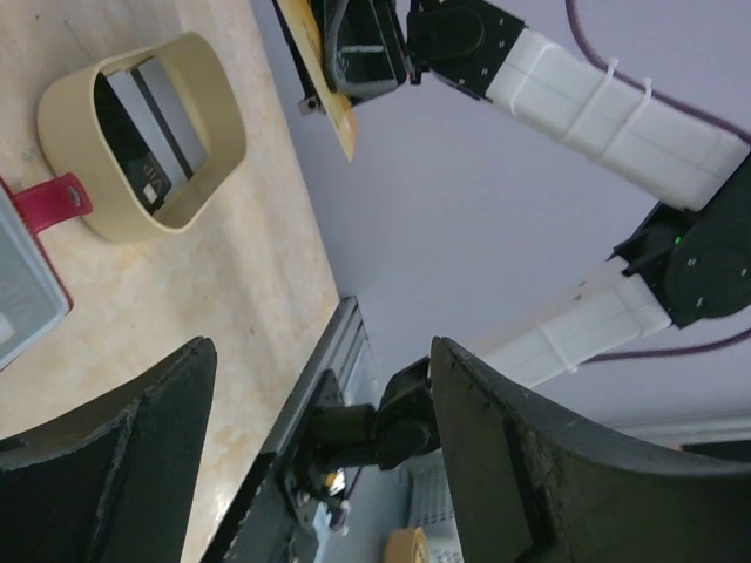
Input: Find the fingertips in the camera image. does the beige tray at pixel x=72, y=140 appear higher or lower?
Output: higher
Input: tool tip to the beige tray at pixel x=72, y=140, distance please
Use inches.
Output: 7.6 in
